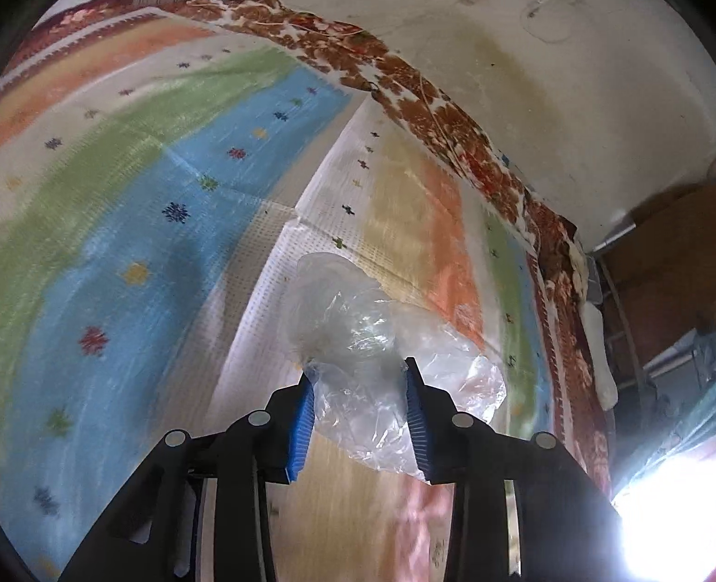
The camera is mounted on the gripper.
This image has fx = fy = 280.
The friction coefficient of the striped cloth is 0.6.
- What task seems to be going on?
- Picking up or placing a plastic bag.
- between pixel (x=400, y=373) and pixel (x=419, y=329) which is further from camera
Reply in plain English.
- Pixel (x=419, y=329) is further.
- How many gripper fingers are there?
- Two.
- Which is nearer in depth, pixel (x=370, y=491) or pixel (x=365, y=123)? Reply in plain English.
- The nearer one is pixel (x=370, y=491).
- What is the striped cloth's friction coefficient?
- 0.6
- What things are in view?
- A black gripper, a clear plastic bag, a striped cloth, a red-brown floral fabric and a pale wall or floor beyond.
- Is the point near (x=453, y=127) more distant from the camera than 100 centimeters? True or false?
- false
